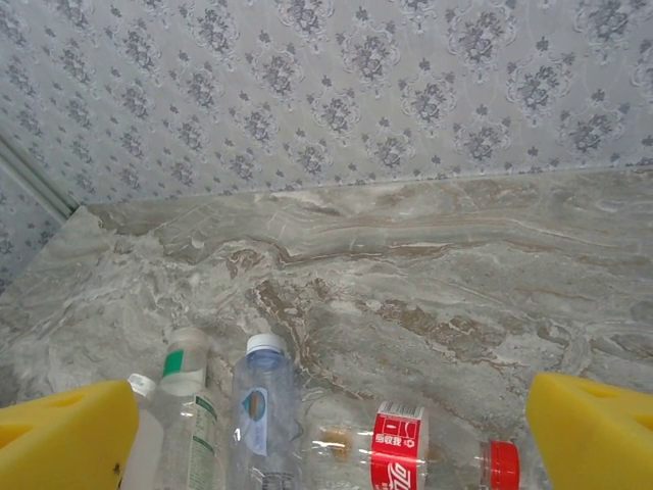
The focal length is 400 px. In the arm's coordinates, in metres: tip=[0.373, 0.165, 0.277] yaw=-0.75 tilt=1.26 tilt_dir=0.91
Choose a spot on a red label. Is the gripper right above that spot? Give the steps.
Red label: at (395, 439)
Spot straight below the gripper: below the picture
Gap right in the picture ≈ -0.013 m
Gap up in the picture ≈ 0.060 m
Picture right, in the arm's axes = (cos(yaw), sin(yaw)) = (cos(-0.75), sin(-0.75)) = (0.732, -0.682)
Picture up, in the arm's axes = (-sin(yaw), cos(yaw)) = (0.682, 0.732)
Move = gap right × picture right + gap up × picture up = -0.013 × (0.732, -0.682) + 0.060 × (0.682, 0.732) = (0.031, 0.053) m
Goal = tip + move = (0.373, 0.165) + (0.031, 0.053) = (0.404, 0.218) m
Distance to move = √(0.031² + 0.053²) = 0.061 m
Lined up (within 0.02 m)? 0.061 ≥ 0.02, so no
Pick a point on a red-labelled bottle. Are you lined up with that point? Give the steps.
Red-labelled bottle: at (363, 444)
Spot straight below the gripper: below the picture
Gap right in the picture ≈ -0.048 m
Gap up in the picture ≈ 0.081 m
Picture right, in the arm's axes = (cos(yaw), sin(yaw)) = (cos(-0.75), sin(-0.75)) = (0.732, -0.682)
Picture up, in the arm's axes = (-sin(yaw), cos(yaw)) = (0.682, 0.732)
Move = gap right × picture right + gap up × picture up = -0.048 × (0.732, -0.682) + 0.081 × (0.682, 0.732) = (0.020, 0.092) m
Goal = tip + move = (0.373, 0.165) + (0.020, 0.092) = (0.393, 0.257) m
Distance to move = √(0.020² + 0.092²) = 0.094 m
Lined up (within 0.02 m)? 0.094 ≥ 0.02, so no
